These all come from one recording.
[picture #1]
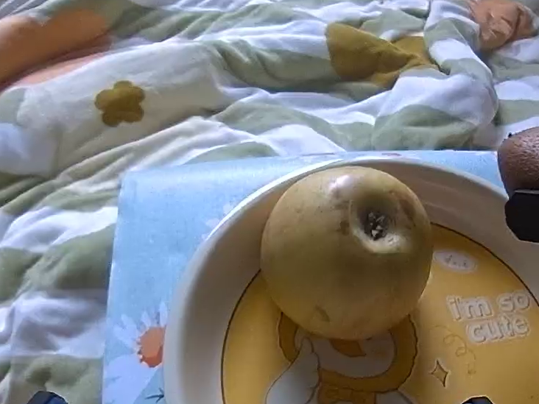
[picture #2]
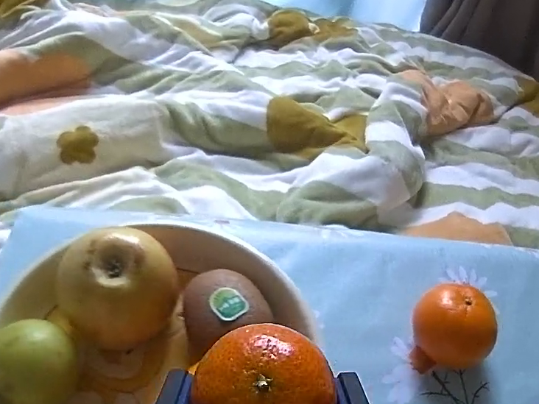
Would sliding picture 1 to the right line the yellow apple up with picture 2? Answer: No.
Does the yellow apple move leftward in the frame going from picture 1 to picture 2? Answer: Yes.
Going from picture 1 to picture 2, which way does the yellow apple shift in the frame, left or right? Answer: Left.
